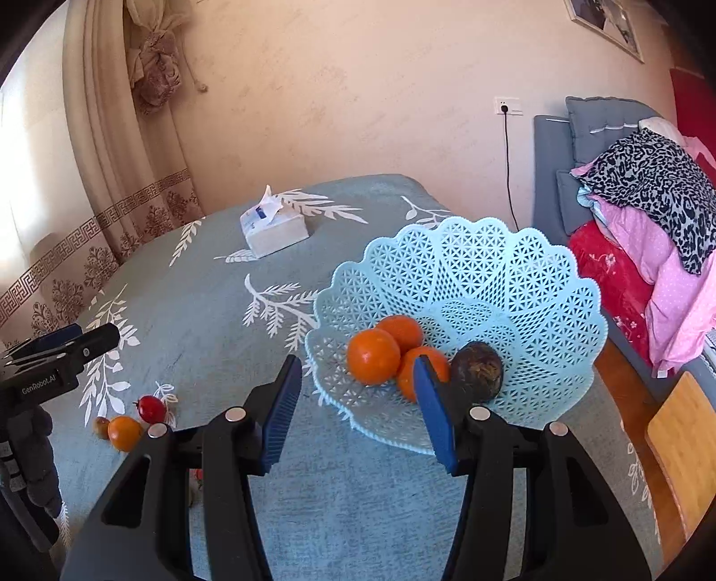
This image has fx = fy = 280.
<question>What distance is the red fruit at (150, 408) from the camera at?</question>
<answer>19.0 centimeters</answer>
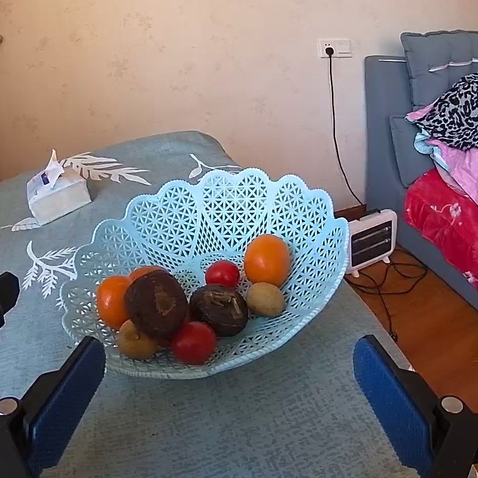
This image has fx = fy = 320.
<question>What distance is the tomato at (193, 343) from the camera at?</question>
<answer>18.7 centimeters</answer>
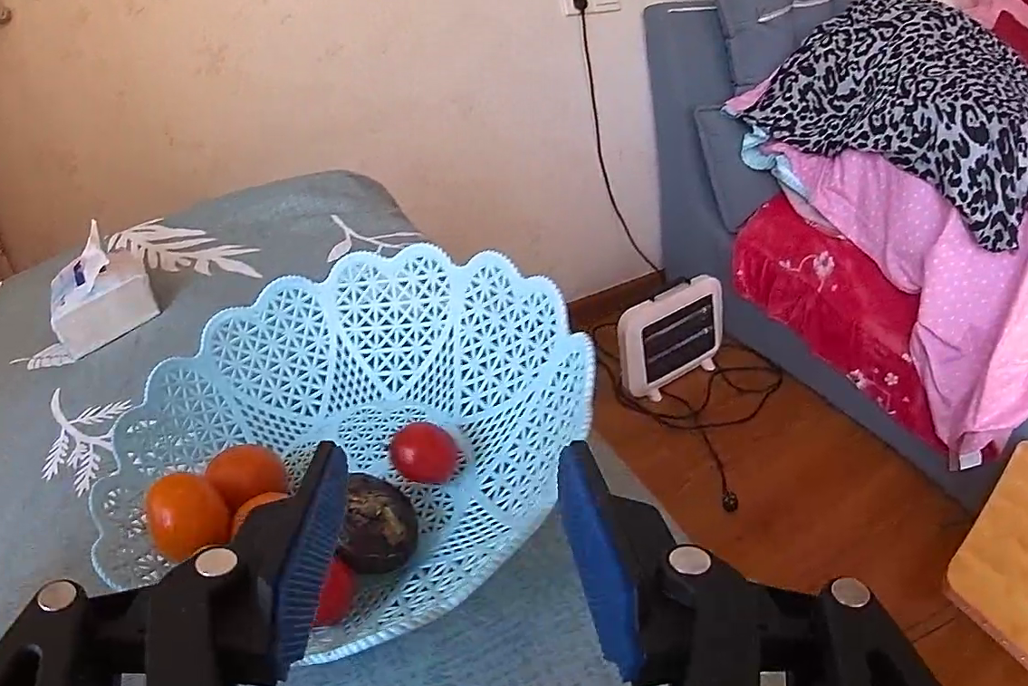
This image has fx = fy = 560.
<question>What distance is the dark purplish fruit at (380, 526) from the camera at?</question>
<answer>18.8 centimeters</answer>
